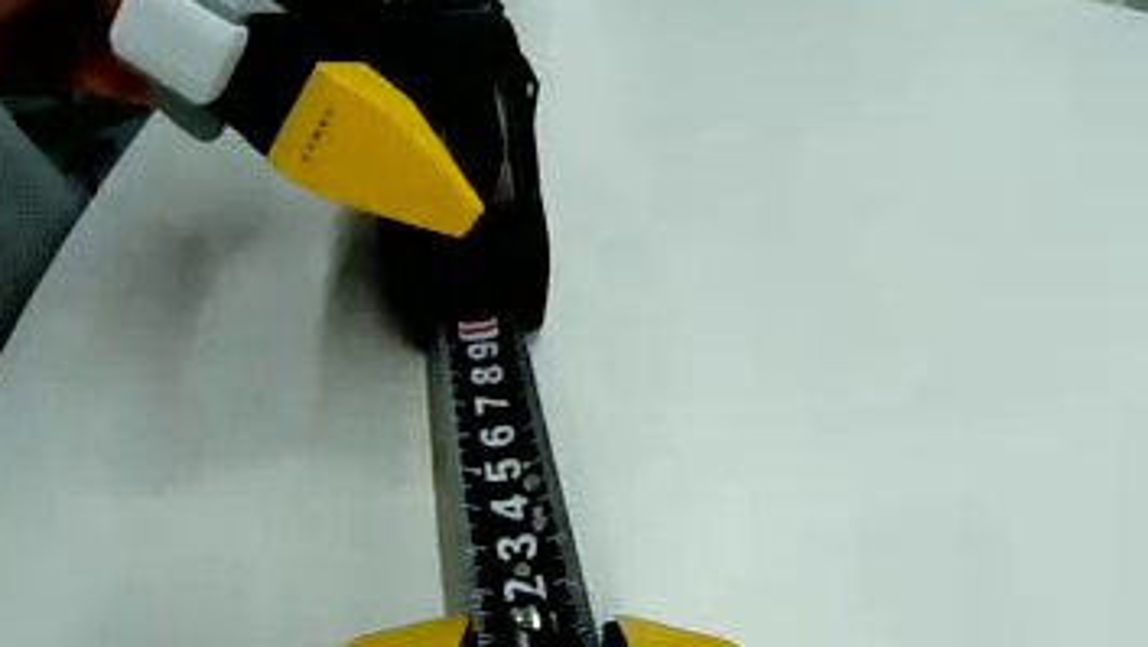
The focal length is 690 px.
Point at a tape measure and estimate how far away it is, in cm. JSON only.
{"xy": [525, 590], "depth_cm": 11.9}
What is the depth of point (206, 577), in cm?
14.3
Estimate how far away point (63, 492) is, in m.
0.16
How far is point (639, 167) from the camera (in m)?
0.28
